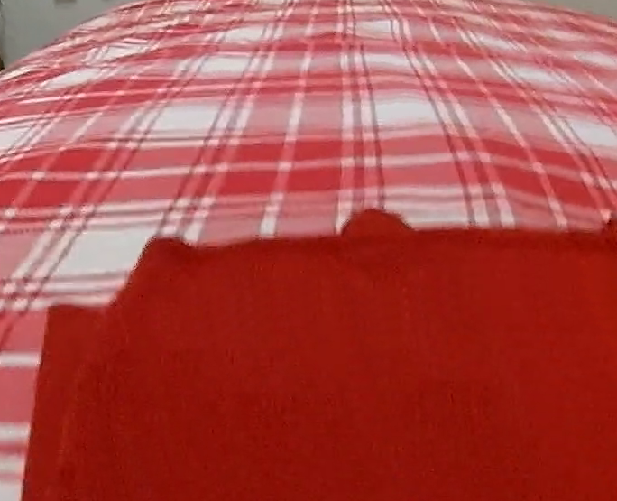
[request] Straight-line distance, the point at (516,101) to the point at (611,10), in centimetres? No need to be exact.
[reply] 185 centimetres
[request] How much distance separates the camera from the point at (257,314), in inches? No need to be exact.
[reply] 8 inches
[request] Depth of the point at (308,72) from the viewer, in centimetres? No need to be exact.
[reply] 50 centimetres
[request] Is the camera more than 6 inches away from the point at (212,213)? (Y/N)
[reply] Y
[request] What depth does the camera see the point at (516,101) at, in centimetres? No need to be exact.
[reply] 45 centimetres
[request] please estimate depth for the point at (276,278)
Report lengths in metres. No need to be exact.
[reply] 0.21 metres
